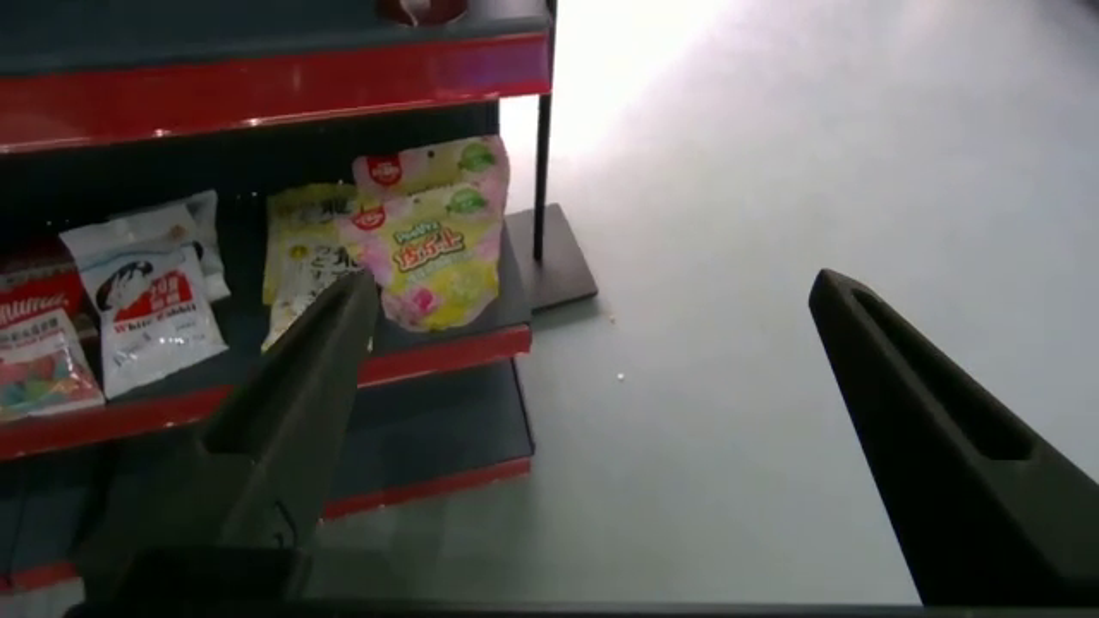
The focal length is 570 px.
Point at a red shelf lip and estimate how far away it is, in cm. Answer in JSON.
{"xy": [93, 109], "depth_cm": 34.6}
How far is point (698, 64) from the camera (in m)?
1.788
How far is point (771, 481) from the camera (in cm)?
119.7
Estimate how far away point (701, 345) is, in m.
1.331
